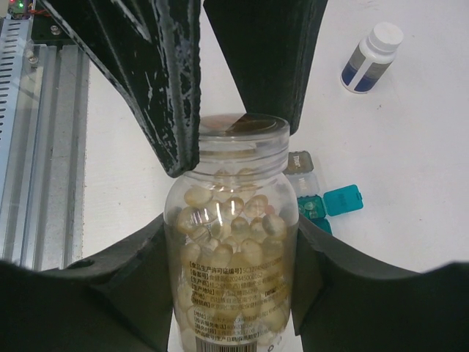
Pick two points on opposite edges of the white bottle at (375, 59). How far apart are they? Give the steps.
Real span ≈ 4.9 cm
Edge pixels: (357, 46), (386, 68)
Span in pixels = sqrt((386 - 357)^2 + (68 - 46)^2) = 36 px
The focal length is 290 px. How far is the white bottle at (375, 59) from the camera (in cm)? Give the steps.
Depth = focal length * real span / span in pixels = 290 * 4.9 / 36 = 39.5 cm
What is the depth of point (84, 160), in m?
0.346
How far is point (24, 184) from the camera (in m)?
0.329
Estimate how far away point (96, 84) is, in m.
0.386
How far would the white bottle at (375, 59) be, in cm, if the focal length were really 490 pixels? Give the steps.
Depth = focal length * real span / span in pixels = 490 * 4.9 / 36 = 66.7 cm
